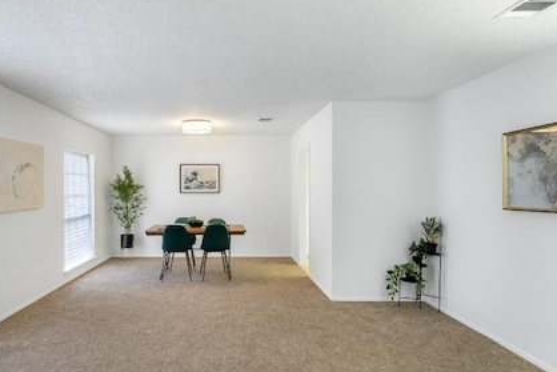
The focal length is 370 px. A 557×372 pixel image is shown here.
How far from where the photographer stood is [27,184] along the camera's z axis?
156 inches

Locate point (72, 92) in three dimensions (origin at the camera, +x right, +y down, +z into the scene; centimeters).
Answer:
(-237, -107, 390)

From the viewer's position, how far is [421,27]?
274cm

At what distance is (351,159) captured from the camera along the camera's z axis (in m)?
4.85

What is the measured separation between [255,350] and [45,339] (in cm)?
198

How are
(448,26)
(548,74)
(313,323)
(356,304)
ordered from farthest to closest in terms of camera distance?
(356,304) → (313,323) → (548,74) → (448,26)

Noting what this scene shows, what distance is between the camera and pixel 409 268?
474 centimetres

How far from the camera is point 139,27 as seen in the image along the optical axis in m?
2.41

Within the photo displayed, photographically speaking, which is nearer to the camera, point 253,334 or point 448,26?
point 448,26

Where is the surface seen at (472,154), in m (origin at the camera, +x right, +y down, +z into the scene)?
(1.97, -0.33, 4.18)

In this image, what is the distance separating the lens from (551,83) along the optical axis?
3.25 meters

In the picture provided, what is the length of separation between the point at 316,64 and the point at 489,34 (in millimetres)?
1270

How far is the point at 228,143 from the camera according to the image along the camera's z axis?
757 cm

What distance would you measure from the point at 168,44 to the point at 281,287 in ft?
12.3

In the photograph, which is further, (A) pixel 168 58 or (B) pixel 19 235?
(B) pixel 19 235

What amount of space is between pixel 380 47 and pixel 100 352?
345 cm

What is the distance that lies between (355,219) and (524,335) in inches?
78.1

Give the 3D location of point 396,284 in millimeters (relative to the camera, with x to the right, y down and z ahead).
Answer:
(1410, 1225, 4783)

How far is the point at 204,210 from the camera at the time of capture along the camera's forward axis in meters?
7.52

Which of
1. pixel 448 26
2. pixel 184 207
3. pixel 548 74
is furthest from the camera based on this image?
pixel 184 207

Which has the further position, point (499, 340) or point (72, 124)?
point (72, 124)

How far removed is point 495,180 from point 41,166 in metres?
5.11

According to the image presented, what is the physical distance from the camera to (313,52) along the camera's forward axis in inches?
122
